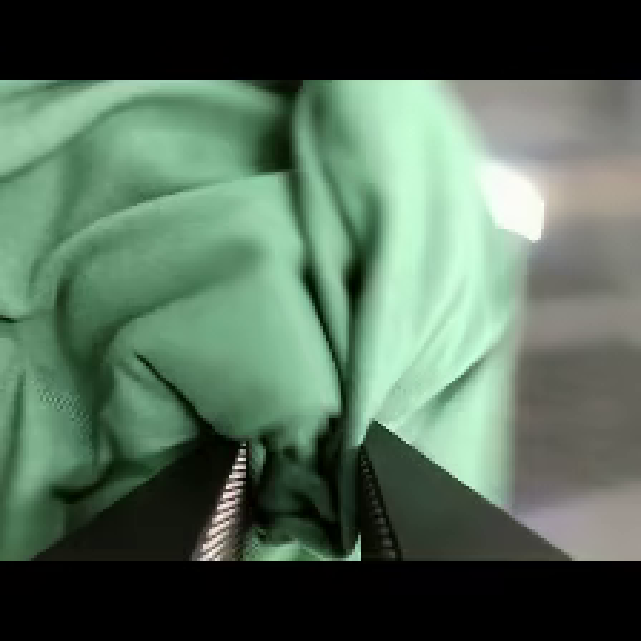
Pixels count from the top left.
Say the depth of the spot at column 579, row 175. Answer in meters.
About 0.25 meters
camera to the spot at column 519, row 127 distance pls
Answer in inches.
About 10 inches
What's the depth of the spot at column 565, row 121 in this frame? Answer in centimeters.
About 25 centimeters
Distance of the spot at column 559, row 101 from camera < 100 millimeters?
No
